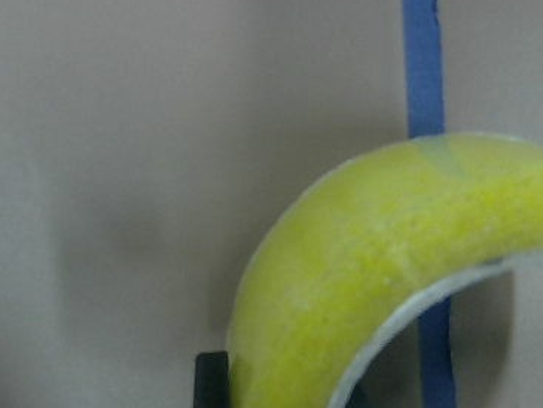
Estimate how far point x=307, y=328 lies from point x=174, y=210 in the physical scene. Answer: 7.1 centimeters
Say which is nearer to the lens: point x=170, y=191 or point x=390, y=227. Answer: Point x=390, y=227
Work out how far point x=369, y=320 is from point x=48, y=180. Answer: 9.7 centimeters
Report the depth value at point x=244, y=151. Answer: 18.3 centimeters
